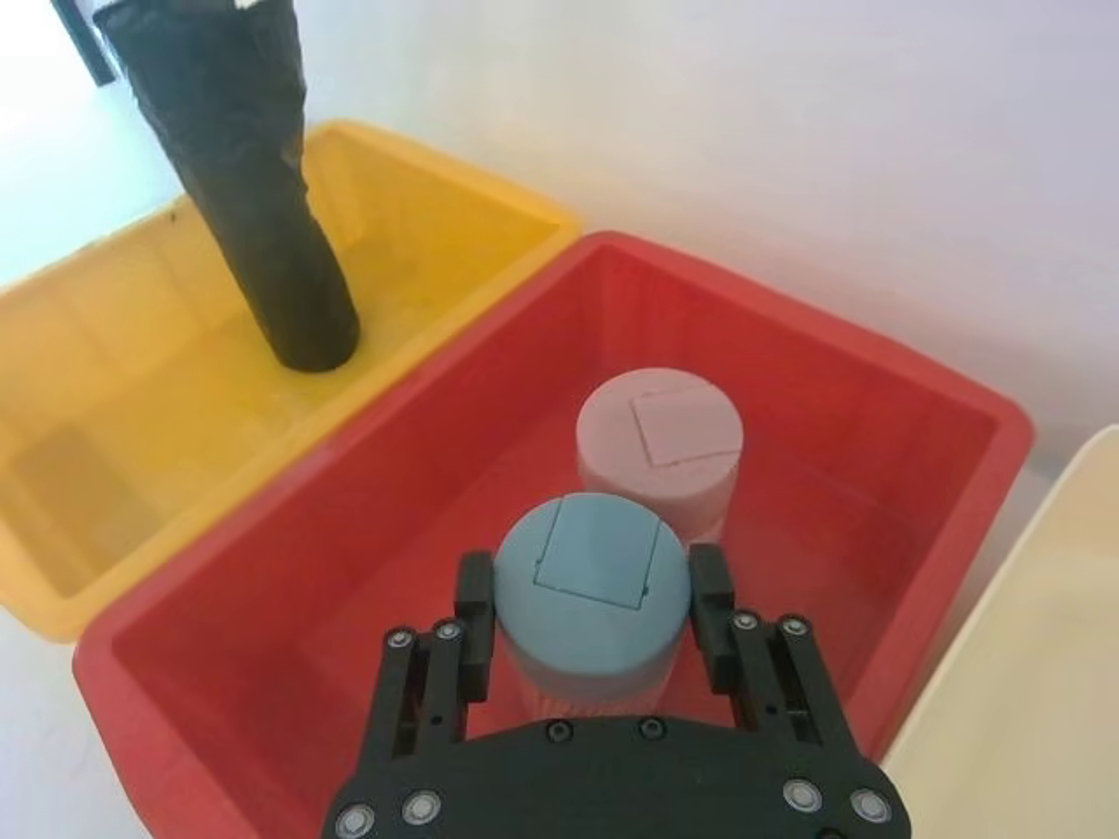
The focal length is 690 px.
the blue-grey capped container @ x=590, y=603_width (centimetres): 4.5
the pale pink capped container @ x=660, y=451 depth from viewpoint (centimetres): 20.0
